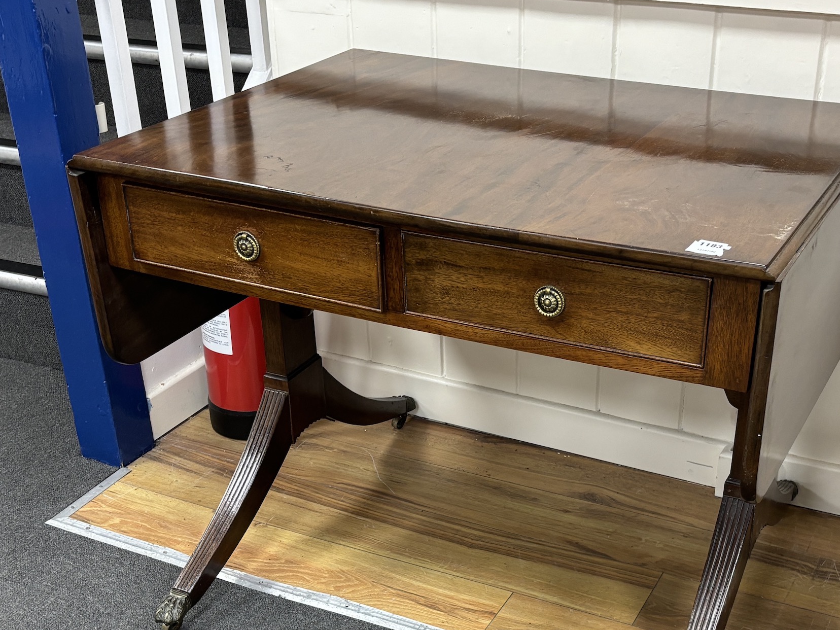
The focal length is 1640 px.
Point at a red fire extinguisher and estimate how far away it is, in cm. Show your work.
Pixel: (234, 368)
Edges: (232, 437), (237, 304)
Size in pixels = √((237 - 232)² + (437 - 304)²) = 133 px
Physical size ≈ 22.1 cm
Distance from the camera = focal length · physical size / size in pixels = 1640 · 22.1 / 133 = 272.5 cm
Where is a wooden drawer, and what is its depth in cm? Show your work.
Pixel: (581, 288)
Edges: (407, 269), (707, 324)
Size in pixels = √((707 - 407)² + (324 - 269)²) = 305 px
Physical size ≈ 35.8 cm
Distance from the camera = focal length · physical size / size in pixels = 1640 · 35.8 / 305 = 192.5 cm
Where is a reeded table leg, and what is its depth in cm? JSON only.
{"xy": [273, 442], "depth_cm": 244.0}
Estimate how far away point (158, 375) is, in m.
2.774
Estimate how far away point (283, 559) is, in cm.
246.9
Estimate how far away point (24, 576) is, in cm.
241.4
